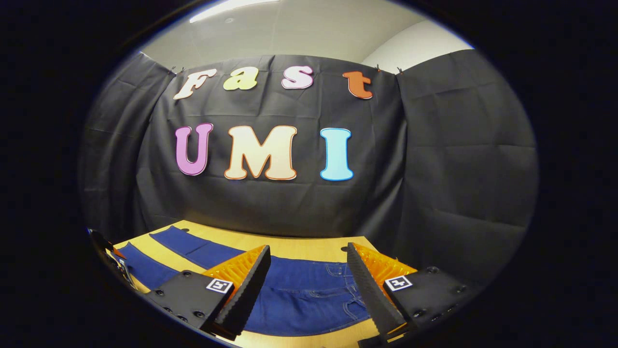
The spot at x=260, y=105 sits 0.699 metres from the camera.
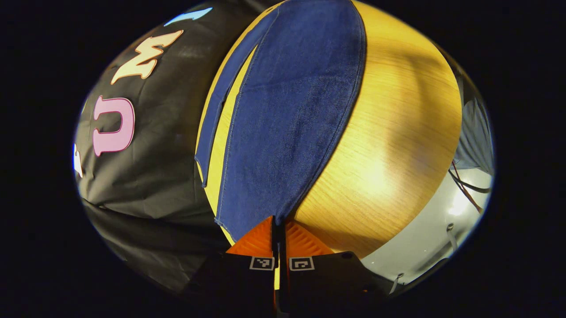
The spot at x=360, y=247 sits 0.082 metres from the camera.
